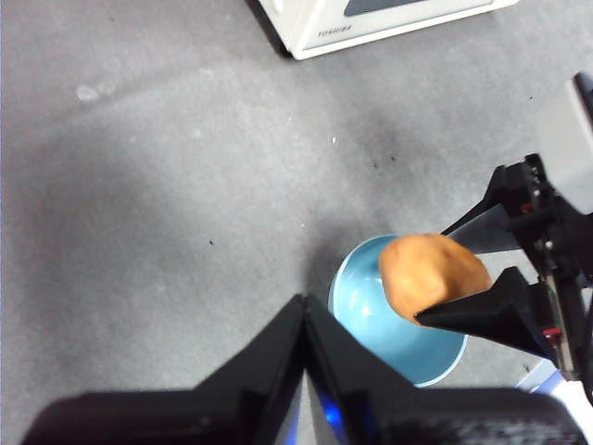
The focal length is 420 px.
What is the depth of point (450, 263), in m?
0.271
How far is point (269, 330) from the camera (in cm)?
10.4
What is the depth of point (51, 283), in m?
0.315
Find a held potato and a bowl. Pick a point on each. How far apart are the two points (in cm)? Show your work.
Held potato: at (431, 273), depth: about 26.8 cm
Bowl: at (371, 316), depth: about 38.2 cm
Difference in the image plane: about 5.7 cm
Depth difference = 38.2 - 26.8 = 11.4 cm
Distance = sqrt(difference in the image plane^2 + depth difference^2) = sqrt(5.7^2 + 11.4^2) = 12.7 cm
